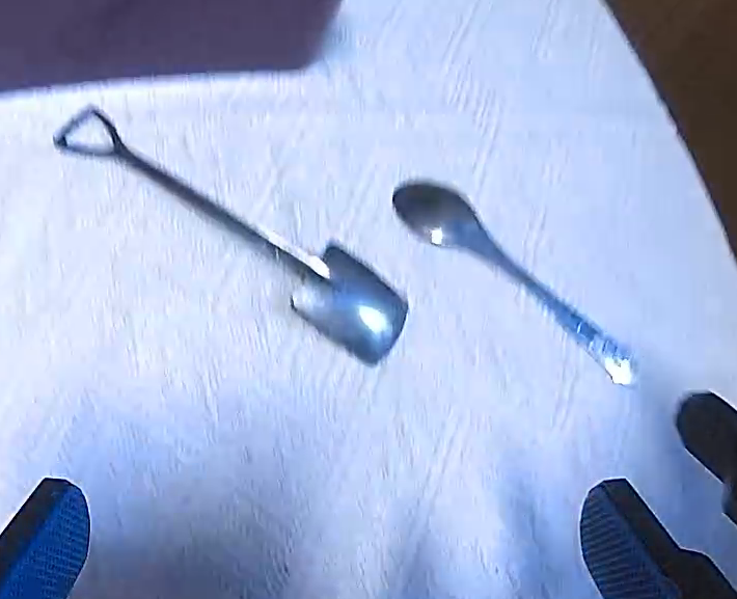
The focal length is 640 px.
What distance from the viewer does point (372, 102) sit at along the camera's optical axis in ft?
0.91

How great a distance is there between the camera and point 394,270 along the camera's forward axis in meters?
0.25

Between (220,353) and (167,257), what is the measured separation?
40 mm

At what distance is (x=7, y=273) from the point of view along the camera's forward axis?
0.644 ft

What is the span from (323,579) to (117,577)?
2.62 inches

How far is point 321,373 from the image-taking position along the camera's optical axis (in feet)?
0.73

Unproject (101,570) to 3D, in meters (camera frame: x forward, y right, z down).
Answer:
(0.173, -0.082, 0.084)

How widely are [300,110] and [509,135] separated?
104mm

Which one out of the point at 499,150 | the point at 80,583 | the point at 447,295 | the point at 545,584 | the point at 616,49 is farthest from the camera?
the point at 616,49

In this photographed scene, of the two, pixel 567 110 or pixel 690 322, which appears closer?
pixel 690 322

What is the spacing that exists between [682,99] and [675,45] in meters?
0.09

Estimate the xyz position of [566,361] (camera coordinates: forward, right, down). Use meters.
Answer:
(0.261, 0.084, 0.026)

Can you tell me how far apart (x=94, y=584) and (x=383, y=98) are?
0.23 meters

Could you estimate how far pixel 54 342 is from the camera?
0.19 metres

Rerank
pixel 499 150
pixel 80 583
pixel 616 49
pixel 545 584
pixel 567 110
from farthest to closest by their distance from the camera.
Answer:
pixel 616 49
pixel 567 110
pixel 499 150
pixel 545 584
pixel 80 583

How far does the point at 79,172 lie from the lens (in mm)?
219

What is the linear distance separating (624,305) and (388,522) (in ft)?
0.51

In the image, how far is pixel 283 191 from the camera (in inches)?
9.66

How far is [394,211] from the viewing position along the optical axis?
25.9cm

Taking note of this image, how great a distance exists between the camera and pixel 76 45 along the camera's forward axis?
0.20 metres

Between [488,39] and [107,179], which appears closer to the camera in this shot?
[107,179]

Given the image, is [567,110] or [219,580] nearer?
[219,580]

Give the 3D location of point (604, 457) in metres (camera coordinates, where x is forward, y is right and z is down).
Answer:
(0.251, 0.100, 0.066)
